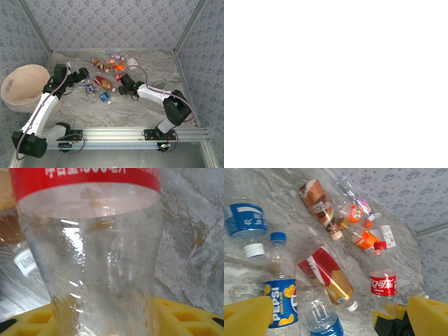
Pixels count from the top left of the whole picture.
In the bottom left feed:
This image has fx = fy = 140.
What's the depth to the spot at pixel (193, 233)?
=> 0.16 m
When you look at this photo, can you tell me which of the two, the spot at pixel (30, 316) or the spot at pixel (183, 211), is positioned farther away from the camera that took it?
=> the spot at pixel (183, 211)
Looking at this photo, what's the depth of the spot at pixel (157, 270)?
=> 0.16 m
What's the range from the camera to the spot at pixel (214, 245)?
=> 0.16 m
I'd like the distance from the camera to the spot at pixel (195, 218).
=> 0.16 m
how far apart the spot at pixel (30, 316) and the spot at pixel (195, 218)
=> 0.19 m
Estimate depth: the spot at pixel (200, 306).
=> 0.15 m
